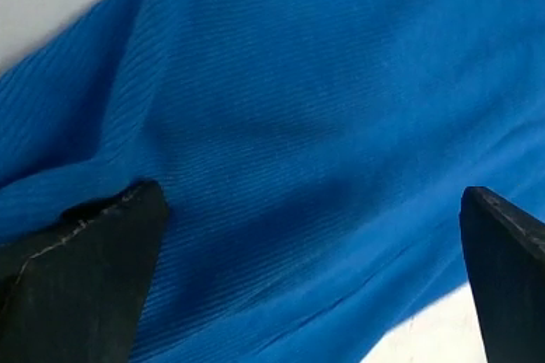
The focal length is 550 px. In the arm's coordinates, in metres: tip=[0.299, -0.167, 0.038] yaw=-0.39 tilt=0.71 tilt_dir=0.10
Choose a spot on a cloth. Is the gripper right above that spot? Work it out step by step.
Cloth: pixel (528, 35)
Where the gripper would land: (271, 165)
Offset right in the image ≈ 0.120 m
Offset up in the image ≈ 0.011 m
Image right, in the arm's axes = (cos(yaw), sin(yaw)) = (cos(-0.39), sin(-0.39)) = (0.925, -0.380)
Image up, in the arm's axes = (-sin(yaw), cos(yaw)) = (0.380, 0.925)
Move = offset right × image right + offset up × image up = 0.120 × (0.925, -0.380) + 0.011 × (0.380, 0.925) = (0.115, -0.035) m
Goal = tip + move = (0.299, -0.167) + (0.115, -0.035) = (0.414, -0.202) m
Length of the move = √(0.115² + (-0.035)²) = 0.120 m
Lined up (within 0.02 m)? 0.120 ≥ 0.02, so no
